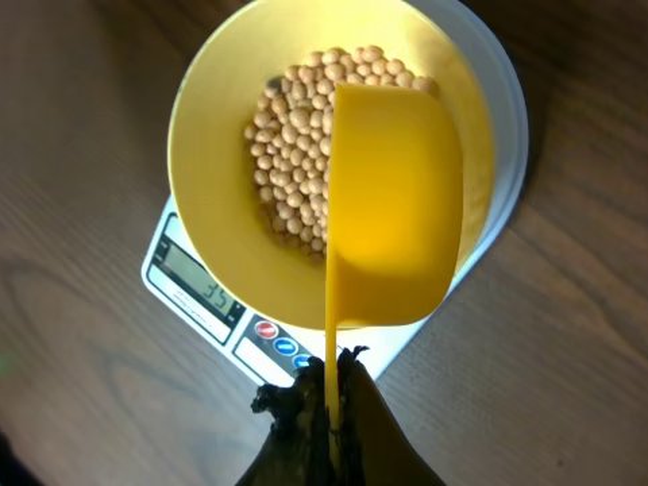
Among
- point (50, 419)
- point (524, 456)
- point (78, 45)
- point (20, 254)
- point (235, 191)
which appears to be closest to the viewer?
point (235, 191)

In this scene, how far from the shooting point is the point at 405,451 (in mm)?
61

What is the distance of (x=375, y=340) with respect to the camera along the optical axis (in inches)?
8.69

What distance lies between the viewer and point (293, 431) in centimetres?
7.0

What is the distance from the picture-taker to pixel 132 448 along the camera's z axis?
13.07 inches

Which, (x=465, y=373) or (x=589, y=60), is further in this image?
(x=465, y=373)

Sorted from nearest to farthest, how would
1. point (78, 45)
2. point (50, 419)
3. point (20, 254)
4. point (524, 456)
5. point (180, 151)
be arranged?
point (180, 151) < point (524, 456) < point (78, 45) < point (20, 254) < point (50, 419)

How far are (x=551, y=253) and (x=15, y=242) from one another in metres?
0.366

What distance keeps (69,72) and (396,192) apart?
0.278 metres

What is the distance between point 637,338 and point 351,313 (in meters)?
0.176

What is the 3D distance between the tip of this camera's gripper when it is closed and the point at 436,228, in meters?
0.047

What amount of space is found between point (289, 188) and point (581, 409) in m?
0.179

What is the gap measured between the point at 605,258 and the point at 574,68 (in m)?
0.086

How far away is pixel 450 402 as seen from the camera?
23.9 centimetres

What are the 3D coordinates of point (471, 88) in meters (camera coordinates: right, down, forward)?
(0.044, -0.046, 0.129)

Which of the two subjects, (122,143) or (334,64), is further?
(122,143)

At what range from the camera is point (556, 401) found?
22.0 cm

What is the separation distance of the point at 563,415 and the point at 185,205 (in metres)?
0.208

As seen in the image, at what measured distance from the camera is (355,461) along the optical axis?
61mm

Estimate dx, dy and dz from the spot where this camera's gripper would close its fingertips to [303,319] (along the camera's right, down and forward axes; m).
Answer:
(-0.007, -0.005, 0.074)

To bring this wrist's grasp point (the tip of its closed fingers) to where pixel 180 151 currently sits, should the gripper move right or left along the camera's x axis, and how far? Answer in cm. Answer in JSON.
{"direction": "left", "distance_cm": 5.5}

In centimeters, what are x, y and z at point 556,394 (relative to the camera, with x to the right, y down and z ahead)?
(11.6, 7.6, 21.9)

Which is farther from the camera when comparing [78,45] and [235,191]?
[78,45]

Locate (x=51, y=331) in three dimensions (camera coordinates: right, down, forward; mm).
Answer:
(-212, 69, 337)

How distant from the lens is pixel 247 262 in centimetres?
18.4

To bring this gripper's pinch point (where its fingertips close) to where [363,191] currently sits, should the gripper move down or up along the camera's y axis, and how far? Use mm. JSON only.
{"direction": "up", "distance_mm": 46}

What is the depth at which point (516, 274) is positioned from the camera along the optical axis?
214 mm
